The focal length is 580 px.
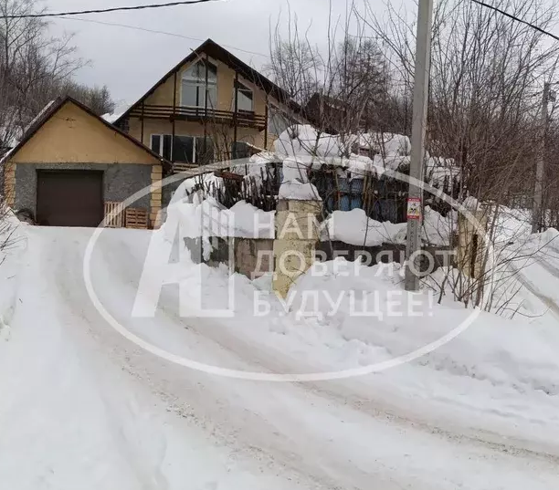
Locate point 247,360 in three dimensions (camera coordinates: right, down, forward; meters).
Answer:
(-0.37, 1.34, 6.63)

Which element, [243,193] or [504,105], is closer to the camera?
[504,105]

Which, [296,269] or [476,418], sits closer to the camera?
[476,418]

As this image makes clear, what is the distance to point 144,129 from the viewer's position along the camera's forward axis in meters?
27.8

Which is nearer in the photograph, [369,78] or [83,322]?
[83,322]

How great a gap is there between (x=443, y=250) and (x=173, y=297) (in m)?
4.26

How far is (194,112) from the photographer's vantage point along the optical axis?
2721 cm

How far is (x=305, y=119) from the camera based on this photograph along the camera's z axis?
10446 millimetres

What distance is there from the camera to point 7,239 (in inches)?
363

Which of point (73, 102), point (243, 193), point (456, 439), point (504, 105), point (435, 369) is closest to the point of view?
point (456, 439)

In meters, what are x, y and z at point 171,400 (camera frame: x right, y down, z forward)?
(-1.01, 1.44, 5.35)

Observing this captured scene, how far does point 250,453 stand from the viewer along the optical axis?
4.40 m

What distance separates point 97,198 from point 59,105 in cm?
373

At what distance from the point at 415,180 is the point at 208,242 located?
4.59 m

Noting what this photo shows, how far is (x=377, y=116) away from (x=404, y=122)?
545 mm

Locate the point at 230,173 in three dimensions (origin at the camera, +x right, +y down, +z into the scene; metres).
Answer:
(-0.92, -1.34, 11.00)

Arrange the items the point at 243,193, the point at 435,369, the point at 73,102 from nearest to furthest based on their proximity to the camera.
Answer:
the point at 435,369 < the point at 243,193 < the point at 73,102

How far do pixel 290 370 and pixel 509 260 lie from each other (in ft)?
12.2

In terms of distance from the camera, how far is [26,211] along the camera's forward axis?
900 inches

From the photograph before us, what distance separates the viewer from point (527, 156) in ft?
29.0

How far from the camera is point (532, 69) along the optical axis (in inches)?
378

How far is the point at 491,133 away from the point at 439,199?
4.04 feet

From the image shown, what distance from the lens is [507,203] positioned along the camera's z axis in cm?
877
